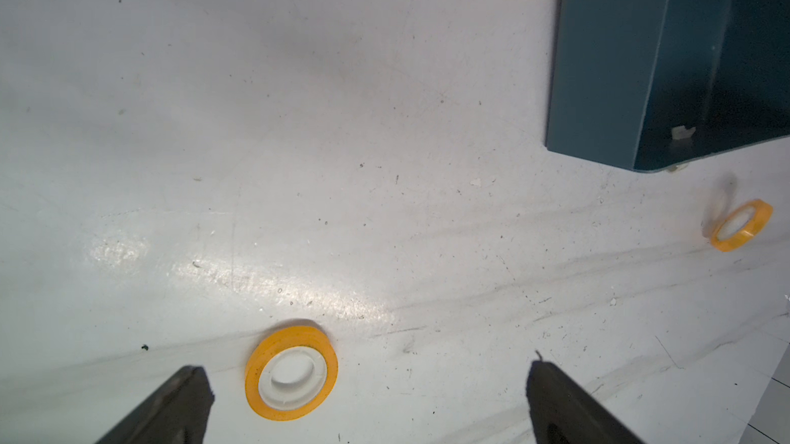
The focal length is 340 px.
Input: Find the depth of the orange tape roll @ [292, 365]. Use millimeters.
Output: approx. 207 millimeters
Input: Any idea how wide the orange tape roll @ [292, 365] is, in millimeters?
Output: approx. 55 millimeters
